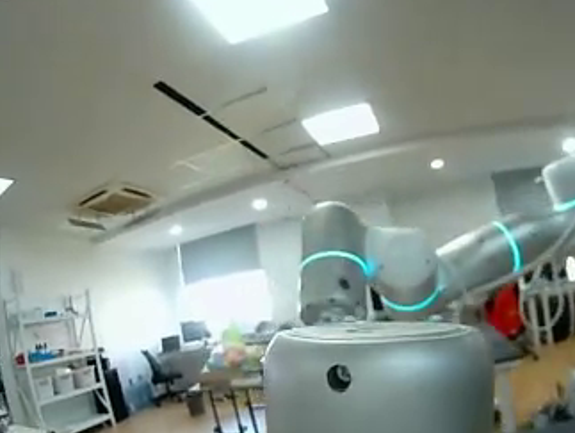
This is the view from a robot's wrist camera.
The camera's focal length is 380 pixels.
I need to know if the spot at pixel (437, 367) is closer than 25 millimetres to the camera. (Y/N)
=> N.
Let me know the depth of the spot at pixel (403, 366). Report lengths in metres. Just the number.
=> 0.061
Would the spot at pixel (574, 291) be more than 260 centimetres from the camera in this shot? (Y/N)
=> Y.
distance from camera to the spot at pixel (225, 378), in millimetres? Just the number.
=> 2045
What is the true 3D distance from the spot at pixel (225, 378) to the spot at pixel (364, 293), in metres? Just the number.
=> 1.804
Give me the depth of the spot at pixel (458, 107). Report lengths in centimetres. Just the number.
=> 314.1
